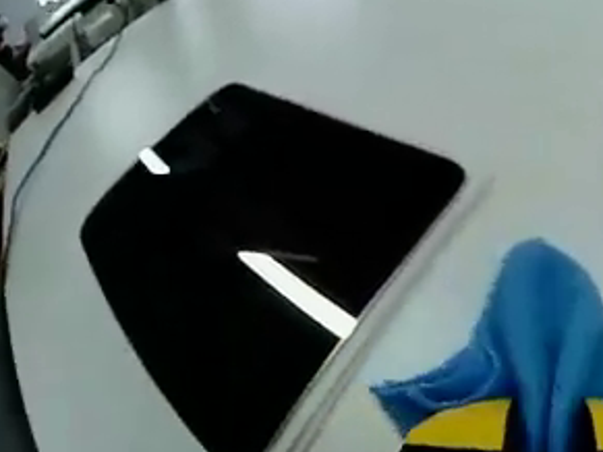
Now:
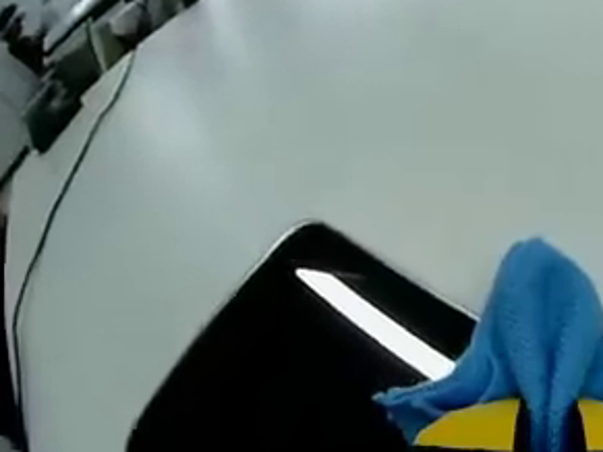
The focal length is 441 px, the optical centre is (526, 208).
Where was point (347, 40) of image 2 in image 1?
[276, 4]
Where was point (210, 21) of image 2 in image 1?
[178, 15]
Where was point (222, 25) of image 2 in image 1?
[190, 18]
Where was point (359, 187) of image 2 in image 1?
[262, 69]
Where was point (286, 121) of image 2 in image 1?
[228, 49]
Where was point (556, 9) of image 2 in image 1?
out of view
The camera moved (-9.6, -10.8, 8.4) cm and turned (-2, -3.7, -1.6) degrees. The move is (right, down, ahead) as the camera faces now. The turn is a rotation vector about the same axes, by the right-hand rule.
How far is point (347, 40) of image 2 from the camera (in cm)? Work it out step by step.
Same point in image 1: (276, 4)
Lens distortion: too large to triangulate
Estimated depth ≈ 29.8 cm
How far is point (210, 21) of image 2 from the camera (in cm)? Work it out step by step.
Same point in image 1: (178, 15)
Lens distortion: too large to triangulate
Estimated depth ≈ 39.6 cm
